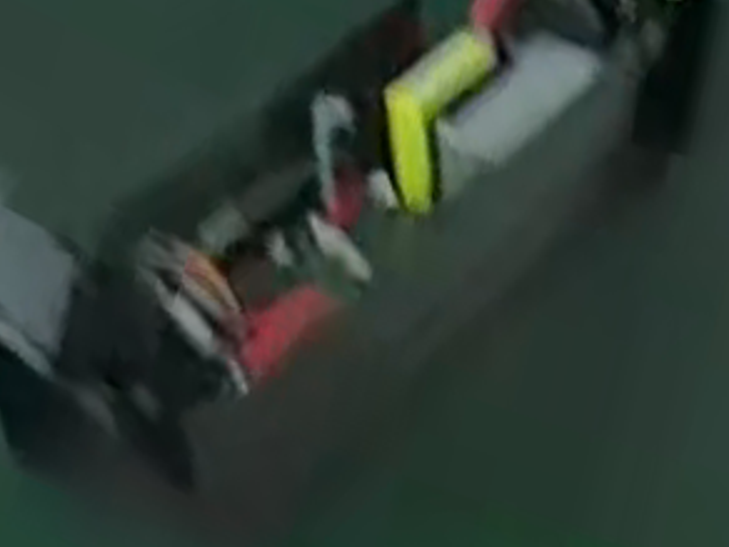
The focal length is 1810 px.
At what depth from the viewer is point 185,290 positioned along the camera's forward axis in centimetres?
55.5

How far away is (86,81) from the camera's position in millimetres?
1449

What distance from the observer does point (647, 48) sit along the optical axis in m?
0.673

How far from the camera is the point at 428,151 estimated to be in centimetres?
65.4

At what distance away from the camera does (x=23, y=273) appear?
53.6 cm

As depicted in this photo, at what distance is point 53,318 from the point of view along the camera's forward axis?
0.534 metres

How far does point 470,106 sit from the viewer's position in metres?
0.660

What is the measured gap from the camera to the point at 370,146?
0.700m
